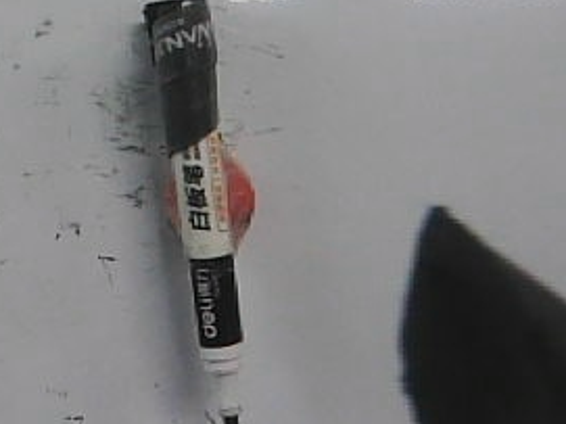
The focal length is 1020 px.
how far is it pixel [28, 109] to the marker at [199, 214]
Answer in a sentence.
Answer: The Euclidean distance from pixel [28, 109] to the marker at [199, 214] measures 2.8 inches.
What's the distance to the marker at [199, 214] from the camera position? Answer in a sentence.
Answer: In camera coordinates, the marker at [199, 214] has a depth of 12.7 inches.
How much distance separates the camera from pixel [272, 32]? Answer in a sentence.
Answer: Pixel [272, 32] is at a depth of 13.5 inches.
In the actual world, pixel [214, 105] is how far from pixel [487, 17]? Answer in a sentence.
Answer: The 3D distance between pixel [214, 105] and pixel [487, 17] comes to 3.9 inches.
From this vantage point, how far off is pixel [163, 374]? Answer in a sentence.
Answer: The camera is separated from pixel [163, 374] by 14.1 inches.
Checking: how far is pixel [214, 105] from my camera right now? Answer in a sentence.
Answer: Looking through the camera, pixel [214, 105] is about 12.6 inches away.
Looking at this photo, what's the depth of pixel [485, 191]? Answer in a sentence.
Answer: Pixel [485, 191] appears at a camera distance of 14.1 inches.
